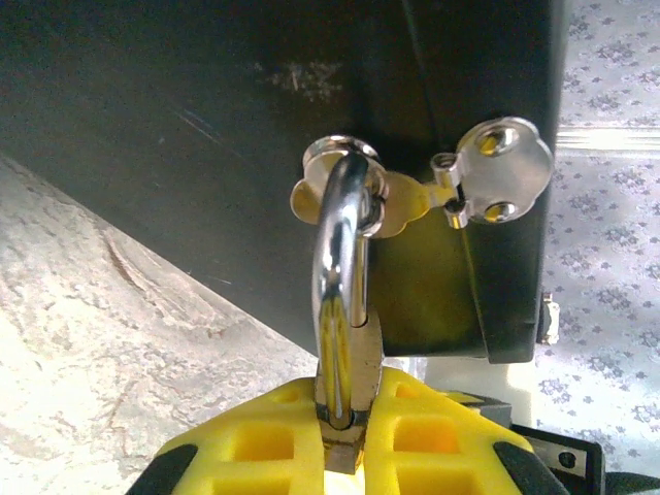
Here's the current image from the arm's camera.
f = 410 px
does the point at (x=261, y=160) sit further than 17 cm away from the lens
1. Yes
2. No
2. No
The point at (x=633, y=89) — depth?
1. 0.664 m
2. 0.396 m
1. 0.664 m
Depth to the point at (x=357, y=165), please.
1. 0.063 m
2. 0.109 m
1. 0.063 m
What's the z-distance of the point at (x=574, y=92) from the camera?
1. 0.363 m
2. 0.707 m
2. 0.707 m
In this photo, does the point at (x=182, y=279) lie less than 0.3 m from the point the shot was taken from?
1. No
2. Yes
2. Yes
